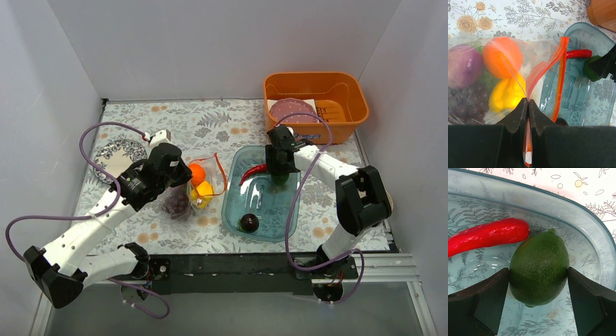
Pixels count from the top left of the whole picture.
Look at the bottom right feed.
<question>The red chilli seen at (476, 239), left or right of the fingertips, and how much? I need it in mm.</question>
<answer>66 mm left.</answer>
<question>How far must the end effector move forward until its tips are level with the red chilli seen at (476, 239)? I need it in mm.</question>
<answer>Around 25 mm.</answer>
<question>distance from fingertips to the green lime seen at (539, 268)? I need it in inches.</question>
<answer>Around 0.9 in.</answer>
